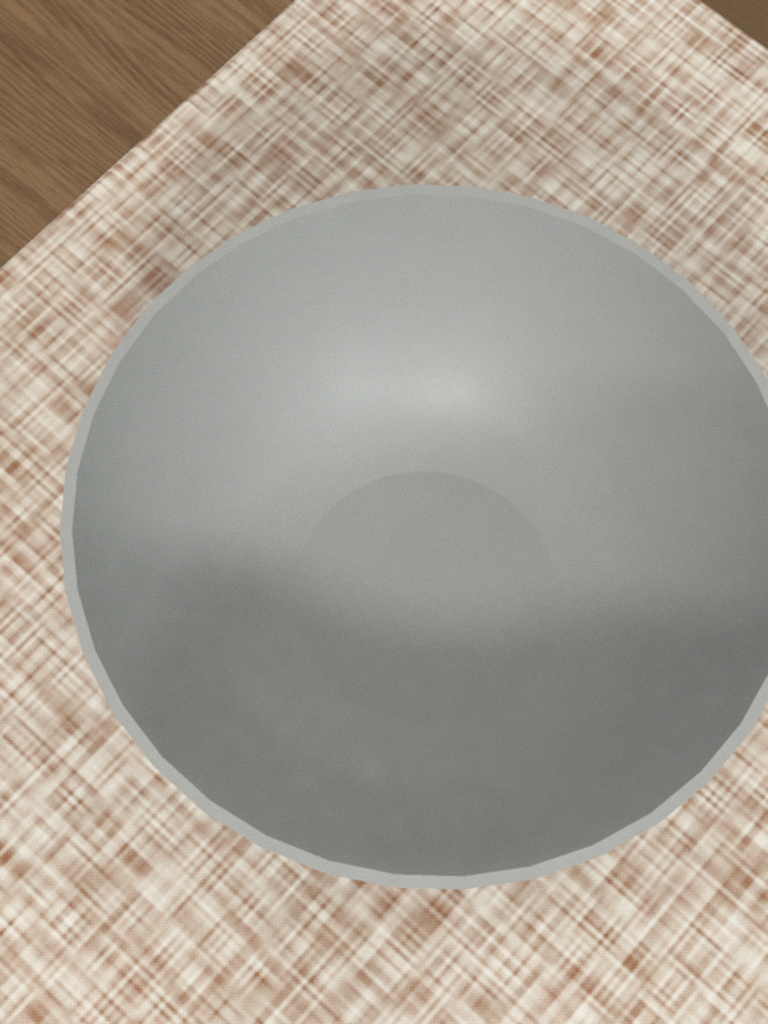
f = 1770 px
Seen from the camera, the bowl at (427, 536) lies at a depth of 20.1 inches.
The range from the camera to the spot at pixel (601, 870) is 18.9 inches.
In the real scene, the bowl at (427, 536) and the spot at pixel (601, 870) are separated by 4.2 inches, point to point.
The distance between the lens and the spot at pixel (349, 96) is 22.2 inches.
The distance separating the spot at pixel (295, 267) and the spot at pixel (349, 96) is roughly 4.2 inches.
